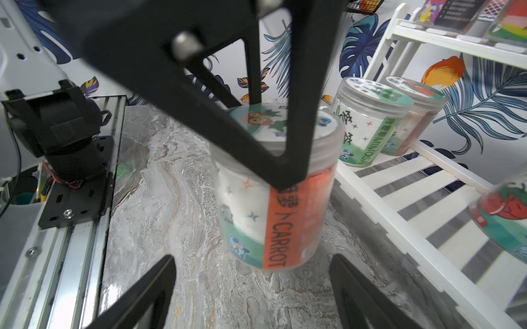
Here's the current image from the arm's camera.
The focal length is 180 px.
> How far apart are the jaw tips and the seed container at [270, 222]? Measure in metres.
0.021 metres
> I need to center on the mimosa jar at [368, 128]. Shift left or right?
right
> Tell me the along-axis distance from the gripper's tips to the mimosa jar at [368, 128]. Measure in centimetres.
14.9 centimetres
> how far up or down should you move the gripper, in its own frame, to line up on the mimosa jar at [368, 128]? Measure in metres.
0.022 metres up
